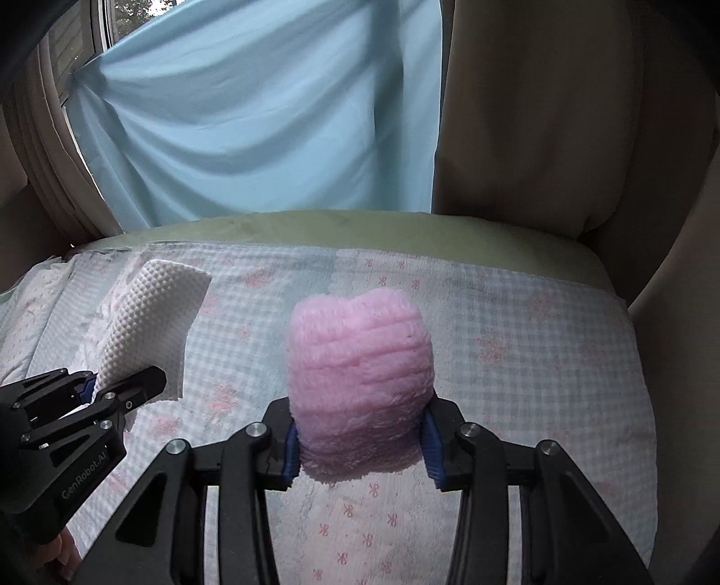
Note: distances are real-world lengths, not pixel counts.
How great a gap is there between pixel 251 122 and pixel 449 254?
590mm

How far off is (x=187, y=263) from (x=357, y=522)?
518 mm

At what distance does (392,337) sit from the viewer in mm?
91

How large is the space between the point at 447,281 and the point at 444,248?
0.249 ft

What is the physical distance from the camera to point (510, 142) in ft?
1.120

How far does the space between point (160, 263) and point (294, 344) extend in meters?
0.103

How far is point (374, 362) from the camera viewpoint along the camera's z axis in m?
0.089

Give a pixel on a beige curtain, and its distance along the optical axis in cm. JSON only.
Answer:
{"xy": [540, 113], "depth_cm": 27.5}

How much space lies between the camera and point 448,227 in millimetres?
463

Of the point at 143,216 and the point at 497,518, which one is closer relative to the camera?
the point at 497,518

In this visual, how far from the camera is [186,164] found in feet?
2.140

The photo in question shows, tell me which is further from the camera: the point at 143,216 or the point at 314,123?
the point at 143,216

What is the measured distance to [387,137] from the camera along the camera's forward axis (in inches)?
22.59

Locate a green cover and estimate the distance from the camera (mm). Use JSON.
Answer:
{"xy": [360, 225], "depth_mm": 479}

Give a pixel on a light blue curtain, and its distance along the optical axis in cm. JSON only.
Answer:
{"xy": [270, 113], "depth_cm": 53.2}

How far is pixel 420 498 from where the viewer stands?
234 millimetres

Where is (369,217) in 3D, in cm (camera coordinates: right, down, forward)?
(1.8, -16.8, 49.5)

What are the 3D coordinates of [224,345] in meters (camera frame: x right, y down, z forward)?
(-0.195, 0.056, 0.360)

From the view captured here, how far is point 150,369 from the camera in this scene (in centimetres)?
12.7

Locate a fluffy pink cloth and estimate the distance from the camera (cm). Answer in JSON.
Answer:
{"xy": [360, 374], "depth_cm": 8.7}
